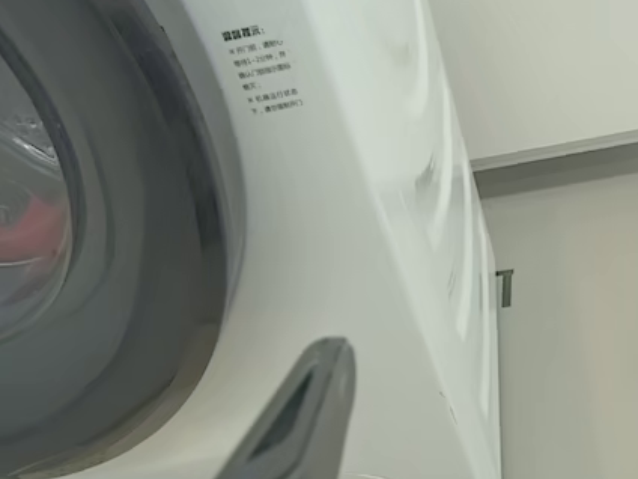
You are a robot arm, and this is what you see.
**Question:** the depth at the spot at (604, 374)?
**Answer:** 70.9 centimetres from the camera.

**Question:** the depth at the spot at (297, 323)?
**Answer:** 47.1 centimetres from the camera.

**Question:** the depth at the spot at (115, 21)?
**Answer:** 35.9 centimetres from the camera.

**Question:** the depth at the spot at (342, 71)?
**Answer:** 40.2 centimetres from the camera.

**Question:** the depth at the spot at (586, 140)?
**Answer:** 97.8 centimetres from the camera.

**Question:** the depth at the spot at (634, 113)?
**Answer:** 94.6 centimetres from the camera.

